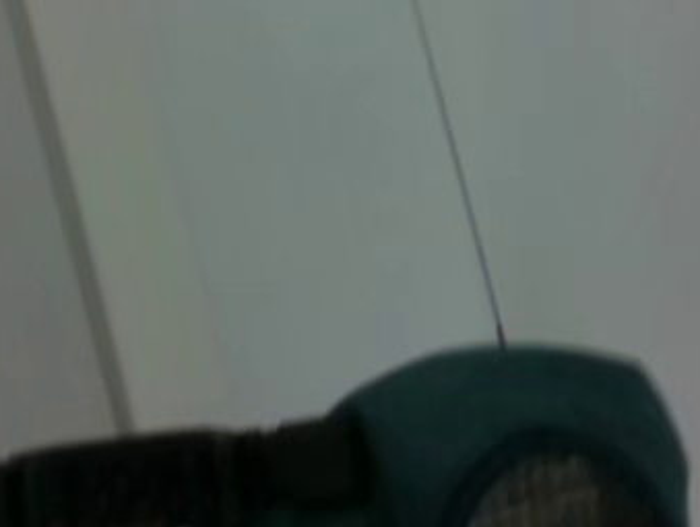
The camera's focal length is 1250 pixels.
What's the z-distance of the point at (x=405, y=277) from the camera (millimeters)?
669 mm

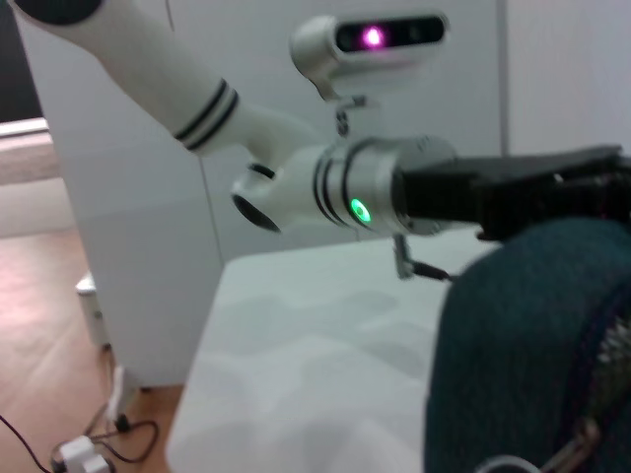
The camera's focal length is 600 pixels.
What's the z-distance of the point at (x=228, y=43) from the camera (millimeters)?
1199 mm

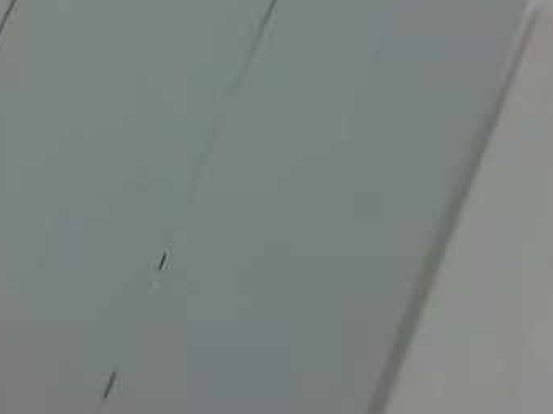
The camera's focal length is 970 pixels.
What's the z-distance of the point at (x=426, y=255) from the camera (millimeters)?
1326 mm

